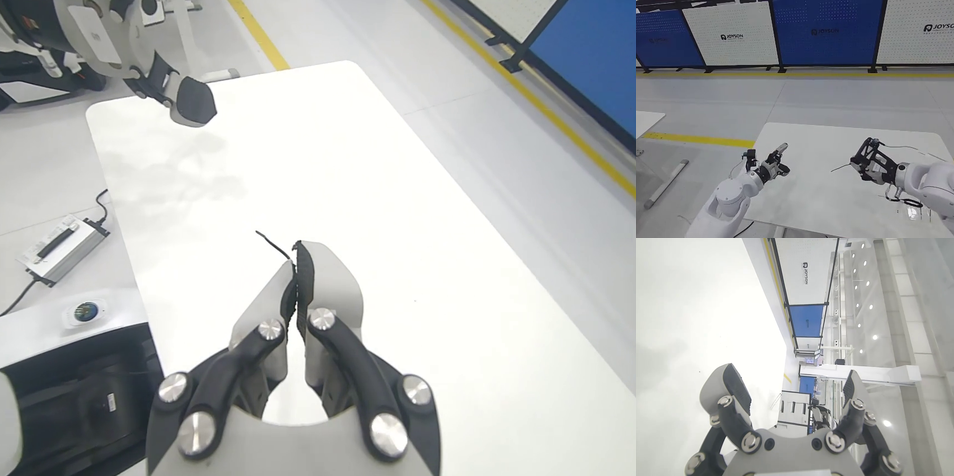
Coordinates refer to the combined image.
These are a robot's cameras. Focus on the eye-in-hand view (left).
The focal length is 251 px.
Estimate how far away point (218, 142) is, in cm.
45.0
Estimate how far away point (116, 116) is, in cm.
44.2
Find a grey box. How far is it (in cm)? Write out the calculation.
Position in the image: (61, 251)
Edge pixels: (50, 232), (77, 263)
Span in pixels = sqrt((77 - 50)^2 + (263 - 232)^2) = 41 px
Physical span ≈ 15.6 cm
Depth = focal length * physical span / span in pixels = 251 * 15.6 / 41 = 95.5 cm
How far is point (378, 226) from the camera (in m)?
0.42
